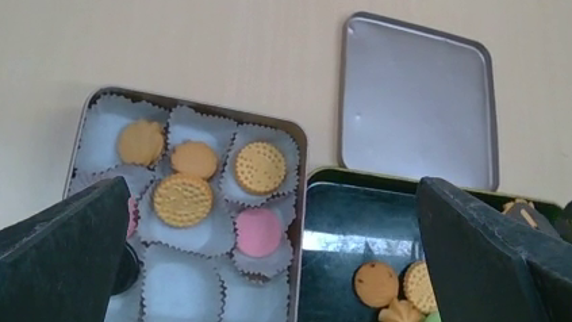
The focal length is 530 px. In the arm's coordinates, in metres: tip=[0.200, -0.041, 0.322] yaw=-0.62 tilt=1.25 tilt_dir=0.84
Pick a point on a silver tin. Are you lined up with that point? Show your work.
Silver tin: pixel (181, 288)
Spot straight below the gripper: (168, 270)
Gap right in the image ≈ 0.011 m
Gap up in the image ≈ -0.013 m
Image right, in the arm's axes = (cos(yaw), sin(yaw)) = (cos(-0.62), sin(-0.62)) = (0.814, -0.581)
Image up, in the arm's axes = (-sin(yaw), cos(yaw)) = (0.581, 0.814)
Move = gap right × image right + gap up × image up = 0.011 × (0.814, -0.581) + (-0.013) × (0.581, 0.814) = (0.001, -0.017) m
New position = tip + move = (0.200, -0.041) + (0.001, -0.017) = (0.201, -0.058) m
Distance to move = √(0.001² + (-0.017)²) = 0.017 m
Lined up (within 0.02 m)? 0.017 < 0.02, so yes
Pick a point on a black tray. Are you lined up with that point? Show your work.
Black tray: pixel (350, 230)
Spot straight below the gripper: (168, 270)
Gap right in the image ≈ 0.164 m
Gap up in the image ≈ 0.041 m
Image right, in the arm's axes = (cos(yaw), sin(yaw)) = (cos(-0.62), sin(-0.62)) = (0.814, -0.581)
Image up, in the arm's axes = (-sin(yaw), cos(yaw)) = (0.581, 0.814)
Move = gap right × image right + gap up × image up = 0.164 × (0.814, -0.581) + 0.041 × (0.581, 0.814) = (0.157, -0.062) m
New position = tip + move = (0.200, -0.041) + (0.157, -0.062) = (0.357, -0.103) m
Distance to move = √(0.157² + (-0.062)²) = 0.169 m
Lined up (within 0.02 m)? 0.169 ≥ 0.02, so no
